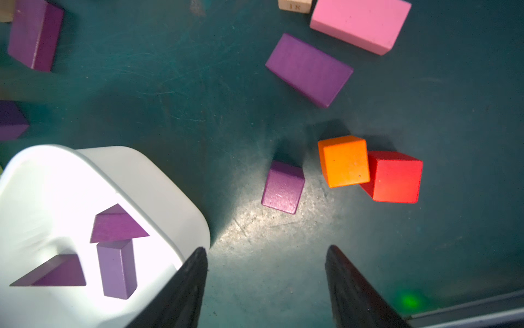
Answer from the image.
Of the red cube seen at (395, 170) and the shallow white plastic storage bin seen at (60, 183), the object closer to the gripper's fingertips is the red cube.
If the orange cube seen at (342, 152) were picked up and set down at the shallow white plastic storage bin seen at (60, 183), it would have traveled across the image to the left.
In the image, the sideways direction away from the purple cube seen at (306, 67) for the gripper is left.
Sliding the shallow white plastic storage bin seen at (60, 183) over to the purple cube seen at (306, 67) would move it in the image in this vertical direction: up.
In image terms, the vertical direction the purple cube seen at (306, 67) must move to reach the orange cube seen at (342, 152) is down.
